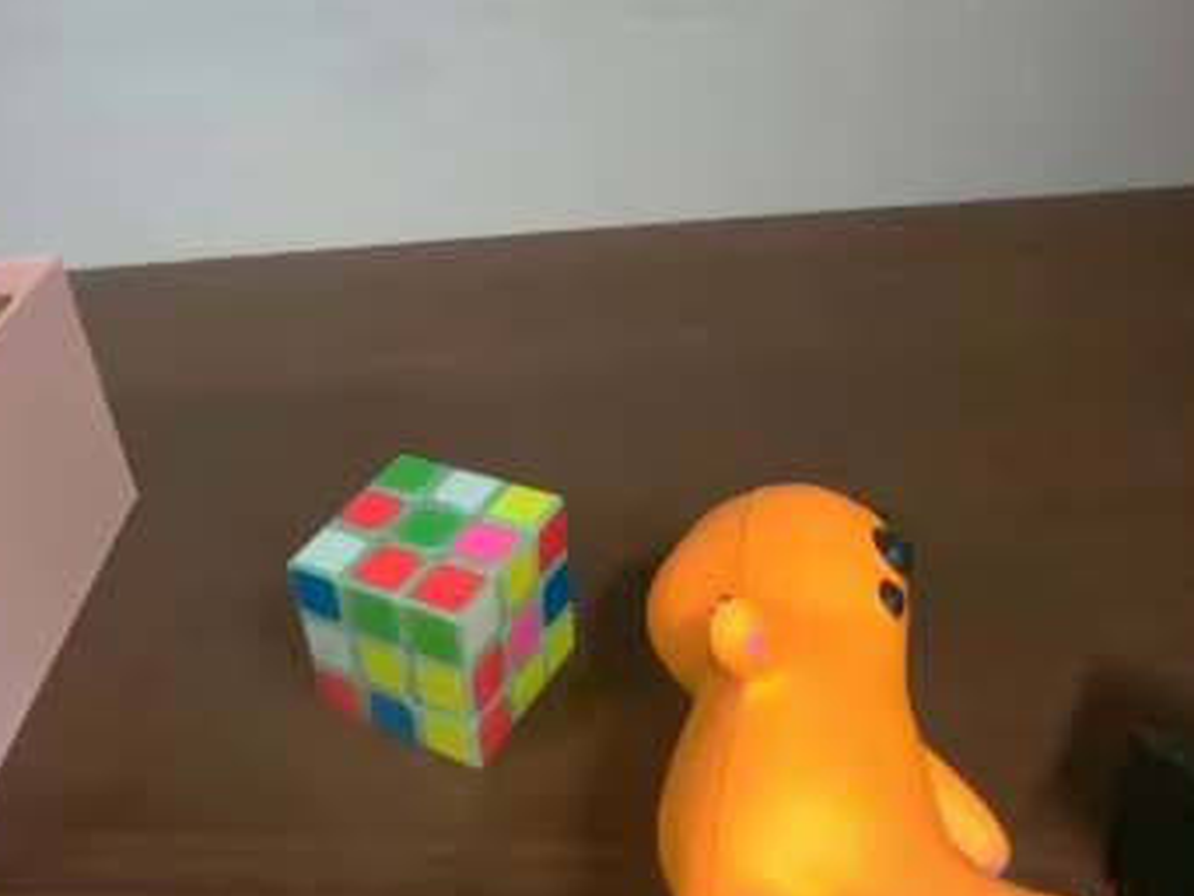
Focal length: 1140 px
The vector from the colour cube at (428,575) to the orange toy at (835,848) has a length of 12.1 centimetres.
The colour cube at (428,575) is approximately 8.5 centimetres in width.
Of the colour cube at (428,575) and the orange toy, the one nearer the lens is the orange toy.
